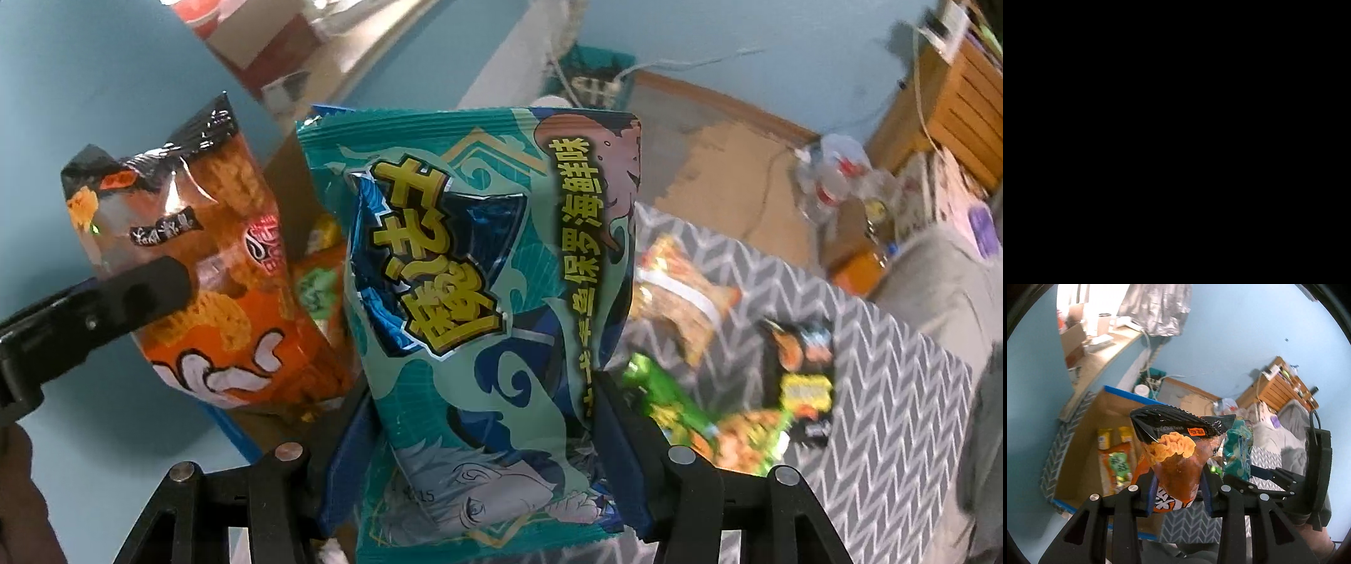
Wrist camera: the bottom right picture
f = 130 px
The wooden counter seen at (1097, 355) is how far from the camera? Approx. 427 millimeters
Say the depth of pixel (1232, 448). Approx. 165 millimeters
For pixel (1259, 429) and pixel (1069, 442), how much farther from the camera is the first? Approx. 761 millimeters
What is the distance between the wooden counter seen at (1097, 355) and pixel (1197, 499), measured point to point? Approx. 657 millimeters
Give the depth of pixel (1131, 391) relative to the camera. Approx. 1156 millimeters
